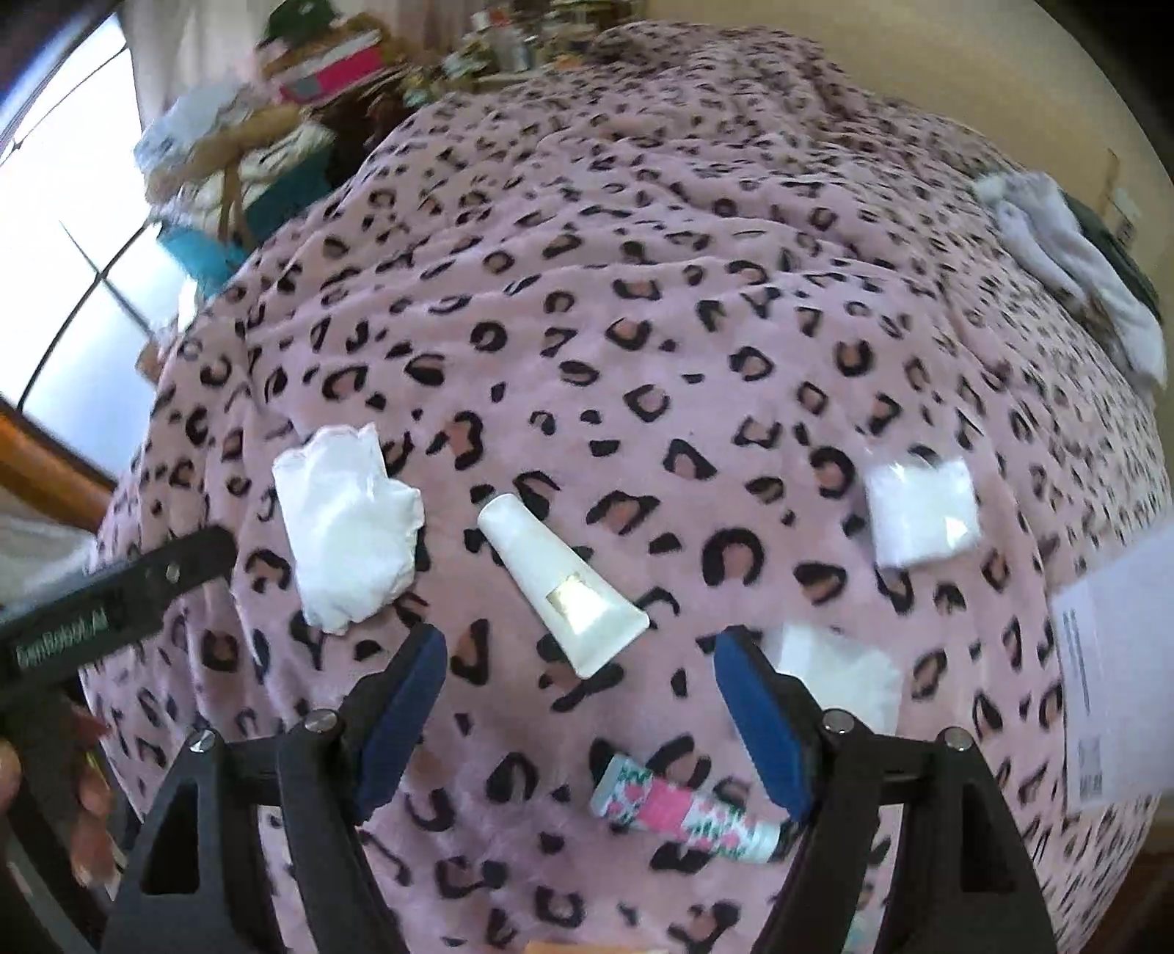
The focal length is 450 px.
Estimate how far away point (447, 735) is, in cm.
21.8
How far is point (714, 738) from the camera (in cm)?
20.6
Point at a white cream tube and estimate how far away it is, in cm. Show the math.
Location: (585, 614)
Opposite edges: (490, 501), (618, 651)
Size in pixels = sqrt((618 - 490)^2 + (651 - 501)^2) = 197 px
True size: about 10.7 cm
Depth = focal length * true size / size in pixels = 450 * 10.7 / 197 = 24.4 cm
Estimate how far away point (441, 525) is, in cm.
26.4
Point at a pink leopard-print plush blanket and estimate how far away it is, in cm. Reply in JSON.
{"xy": [662, 289], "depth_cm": 32.3}
